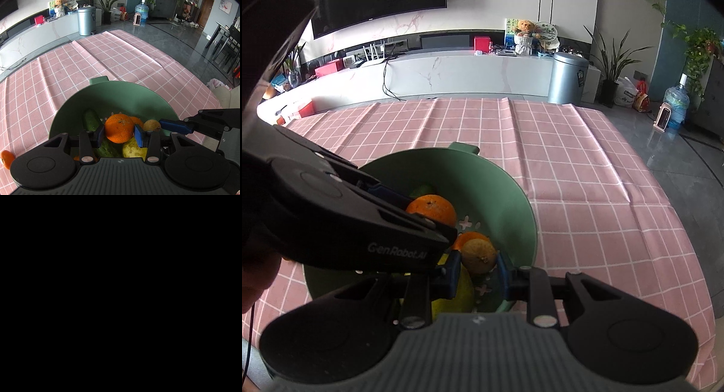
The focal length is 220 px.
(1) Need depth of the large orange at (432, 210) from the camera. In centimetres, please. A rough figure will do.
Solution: The camera is 17 cm from the large orange at (432, 210).
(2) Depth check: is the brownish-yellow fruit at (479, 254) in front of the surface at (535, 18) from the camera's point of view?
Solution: Yes
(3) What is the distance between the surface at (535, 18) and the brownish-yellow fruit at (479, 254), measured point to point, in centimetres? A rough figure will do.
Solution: Just about 192 cm.
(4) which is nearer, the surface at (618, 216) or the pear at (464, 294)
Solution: The pear at (464, 294), I think.
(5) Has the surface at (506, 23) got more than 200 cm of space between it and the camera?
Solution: No
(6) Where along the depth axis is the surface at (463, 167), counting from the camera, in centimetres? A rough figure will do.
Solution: 23 cm, roughly.
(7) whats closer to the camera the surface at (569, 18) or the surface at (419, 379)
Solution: The surface at (419, 379) is closest.
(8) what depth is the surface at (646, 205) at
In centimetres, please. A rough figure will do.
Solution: 29 cm from the camera.
